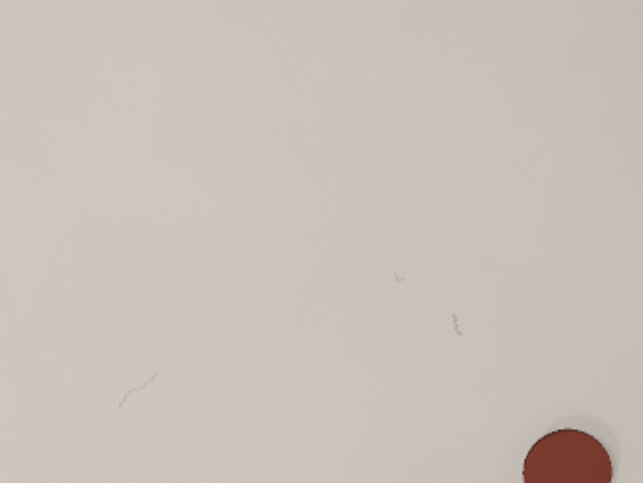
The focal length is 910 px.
Q1. Camera-to-coin near column 566, row 472 range? Give it in meters.
A1. 0.190 metres

Q2. Please give distance of the coin near column 566, row 472 from point column 367, row 105. Give it in meters.
A2. 0.087 metres

Q3. Quick check: how far is point column 515, row 337 from point column 351, row 105? Give it in meters.
A3. 0.059 metres

Q4. Can you measure point column 240, row 351 to point column 95, row 10? Give it in meters.
A4. 0.074 metres

Q5. Judging from the image, how far is point column 618, row 139 from point column 66, row 434? Give it in meters.
A5. 0.129 metres

Q6. Estimate the distance between the camera and point column 618, row 139. Give it in meters.
A6. 0.185 metres

